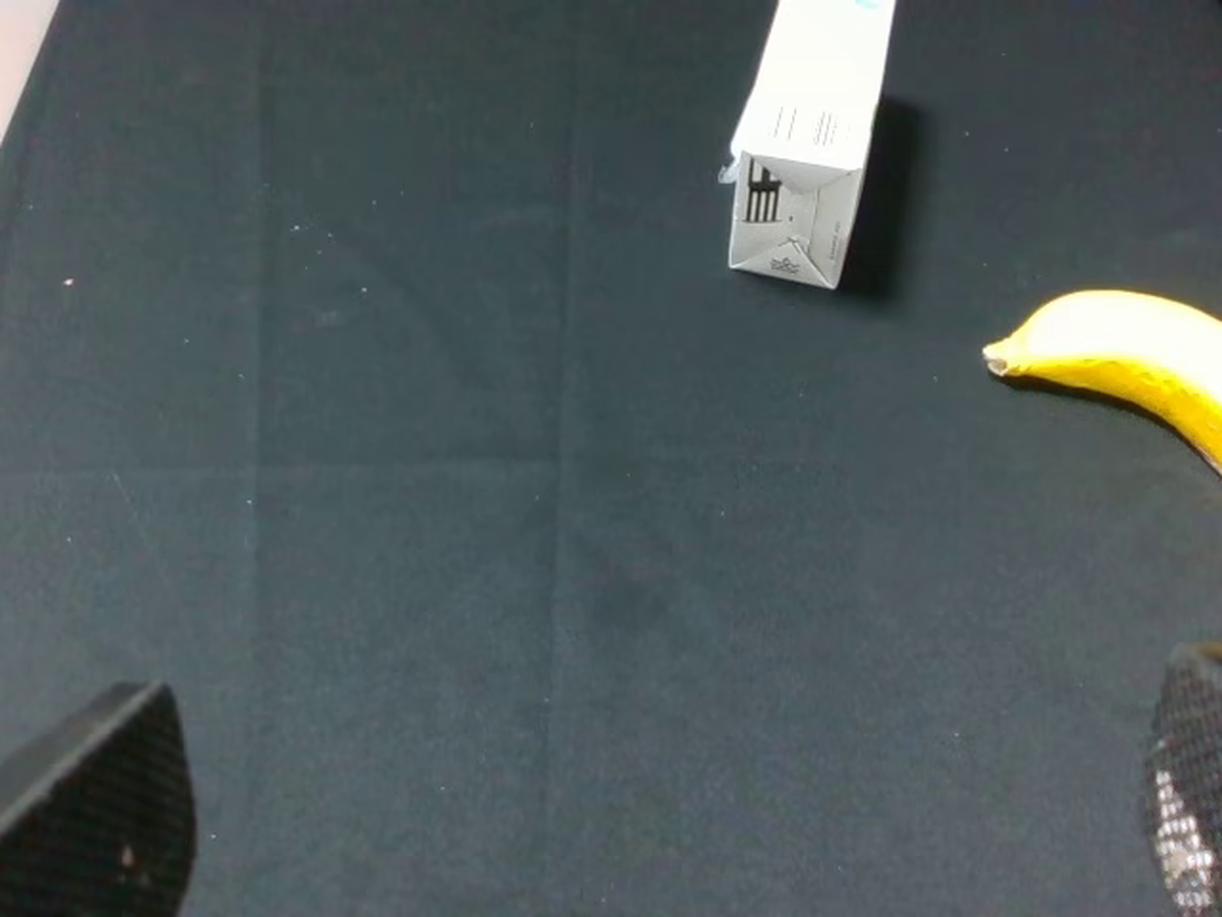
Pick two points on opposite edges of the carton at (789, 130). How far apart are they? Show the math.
Physical size ≈ 4.5 cm
Endpoints: (738, 119), (869, 147)
Apparent size = √((869 - 738)² + (147 - 119)²) = 134 px
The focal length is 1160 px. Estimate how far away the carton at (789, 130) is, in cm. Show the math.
Distance = focal length × physical size / apparent size = 1160 × 4.5 / 134 = 39.0 cm
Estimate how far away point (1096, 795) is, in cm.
34.4
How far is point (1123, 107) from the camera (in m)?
0.48
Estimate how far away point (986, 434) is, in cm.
40.6
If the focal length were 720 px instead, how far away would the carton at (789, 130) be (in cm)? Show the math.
Distance = focal length × physical size / apparent size = 720 × 4.5 / 134 = 24.2 cm
